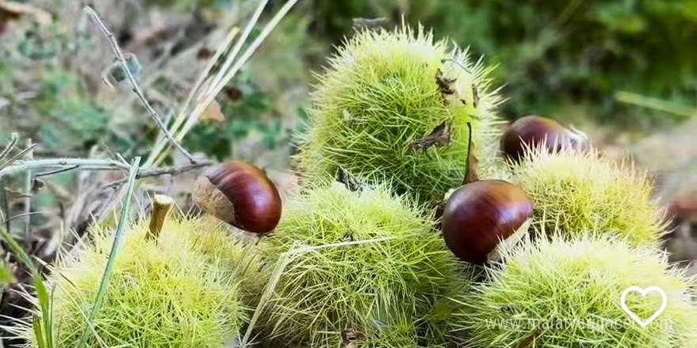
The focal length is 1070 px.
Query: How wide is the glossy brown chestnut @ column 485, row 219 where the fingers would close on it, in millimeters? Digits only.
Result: 30
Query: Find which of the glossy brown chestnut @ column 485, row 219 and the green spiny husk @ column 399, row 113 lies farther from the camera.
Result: green spiny husk
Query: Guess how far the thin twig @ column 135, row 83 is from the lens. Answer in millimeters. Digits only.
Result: 397
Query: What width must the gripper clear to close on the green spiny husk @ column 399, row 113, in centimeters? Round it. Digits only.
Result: 7
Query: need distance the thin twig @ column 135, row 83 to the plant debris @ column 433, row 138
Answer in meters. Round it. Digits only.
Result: 0.11
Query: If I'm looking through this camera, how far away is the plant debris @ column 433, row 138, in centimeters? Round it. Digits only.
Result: 39
